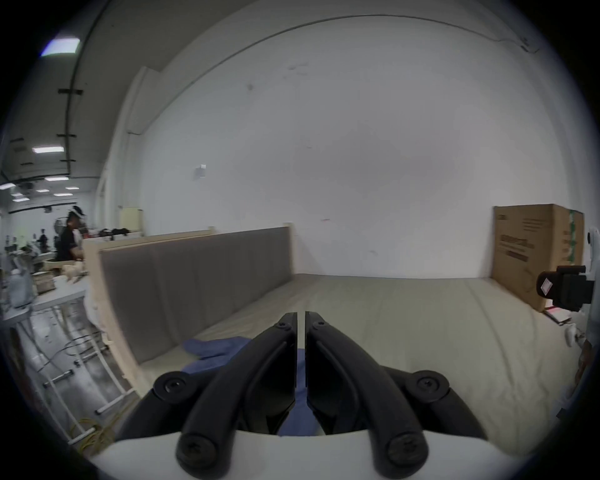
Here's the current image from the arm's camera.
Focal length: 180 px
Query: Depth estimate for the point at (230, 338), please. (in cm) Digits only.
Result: 50.9
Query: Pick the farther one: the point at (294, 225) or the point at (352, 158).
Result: point at (294, 225)
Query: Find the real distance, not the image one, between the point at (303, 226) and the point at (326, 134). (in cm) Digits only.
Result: 69.4
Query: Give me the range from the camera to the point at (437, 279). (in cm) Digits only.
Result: 91.2
